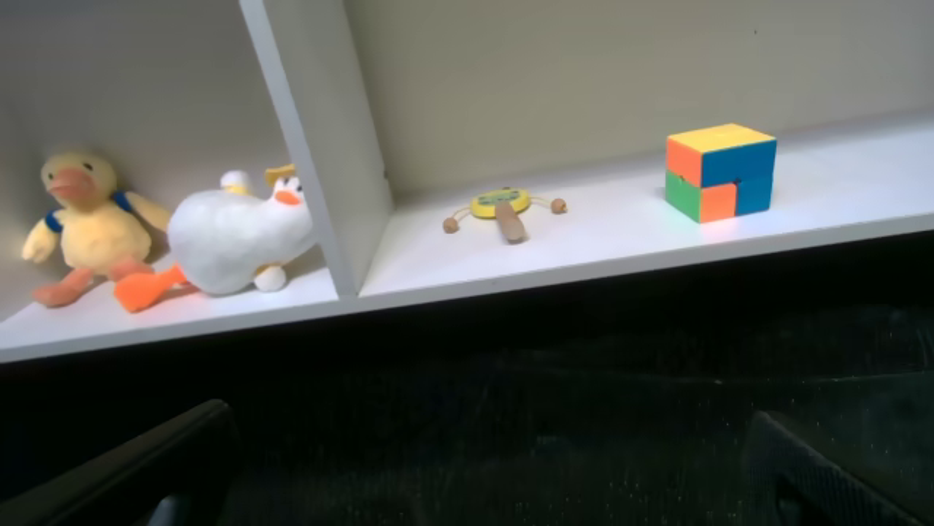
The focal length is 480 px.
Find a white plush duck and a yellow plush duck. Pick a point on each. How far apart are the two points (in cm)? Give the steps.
White plush duck: at (238, 234), depth ~ 32.8 cm
Yellow plush duck: at (98, 228), depth ~ 40.8 cm
Difference across the image ~ 16.0 cm
Depth difference = 40.8 - 32.8 = 8.0 cm
Distance = sqrt(difference across the image**2 + depth difference**2) = sqrt(16.0**2 + 8.0**2) = 17.9 cm
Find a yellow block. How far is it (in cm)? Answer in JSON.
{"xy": [708, 139], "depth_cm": 32.6}
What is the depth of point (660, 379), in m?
0.33
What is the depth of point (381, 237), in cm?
40.1
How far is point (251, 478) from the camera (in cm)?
31.3
